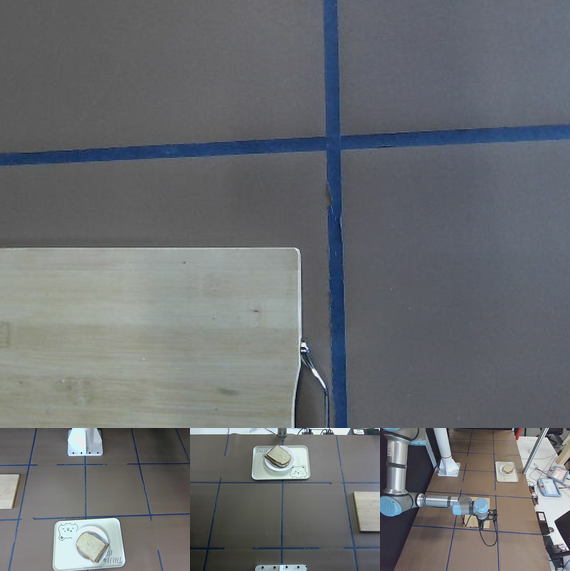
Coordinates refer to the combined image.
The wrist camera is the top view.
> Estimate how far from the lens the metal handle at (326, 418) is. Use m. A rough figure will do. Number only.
0.34
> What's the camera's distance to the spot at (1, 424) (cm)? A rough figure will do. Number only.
36
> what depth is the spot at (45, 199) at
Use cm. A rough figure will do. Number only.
38
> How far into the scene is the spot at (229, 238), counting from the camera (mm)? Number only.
362
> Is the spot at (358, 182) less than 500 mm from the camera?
yes
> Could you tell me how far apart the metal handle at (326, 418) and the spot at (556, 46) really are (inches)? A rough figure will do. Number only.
12
